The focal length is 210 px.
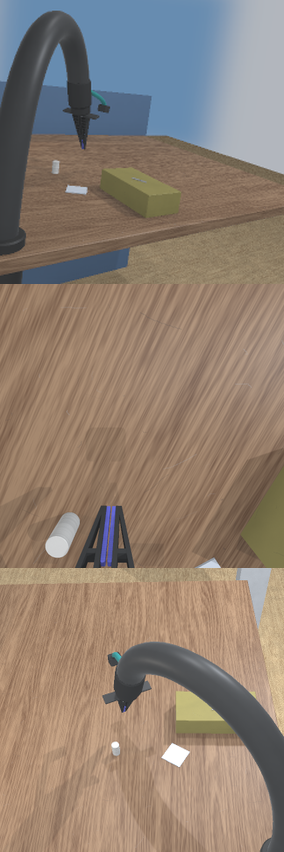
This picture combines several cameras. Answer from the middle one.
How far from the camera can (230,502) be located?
0.21 m

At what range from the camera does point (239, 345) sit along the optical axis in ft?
0.63

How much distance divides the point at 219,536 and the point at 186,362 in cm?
17.8

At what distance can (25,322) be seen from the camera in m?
0.18

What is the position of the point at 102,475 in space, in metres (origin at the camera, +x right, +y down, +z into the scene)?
(-0.040, 0.050, 0.205)

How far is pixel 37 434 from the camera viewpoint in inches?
7.75

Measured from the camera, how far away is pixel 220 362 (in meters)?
0.20

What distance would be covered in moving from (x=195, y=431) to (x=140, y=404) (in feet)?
0.19

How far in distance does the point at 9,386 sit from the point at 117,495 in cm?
15.1

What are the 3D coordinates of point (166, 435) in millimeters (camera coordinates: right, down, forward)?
(23, 9, 202)

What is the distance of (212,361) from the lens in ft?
0.64

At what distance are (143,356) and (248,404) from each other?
0.354 ft

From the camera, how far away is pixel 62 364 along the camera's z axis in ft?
0.62

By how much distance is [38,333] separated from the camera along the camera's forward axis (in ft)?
0.61

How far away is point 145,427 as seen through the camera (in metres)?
0.20

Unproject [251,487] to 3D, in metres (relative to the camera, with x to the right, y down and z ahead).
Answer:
(0.107, 0.060, 0.212)

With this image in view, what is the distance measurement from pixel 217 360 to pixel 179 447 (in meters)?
0.09
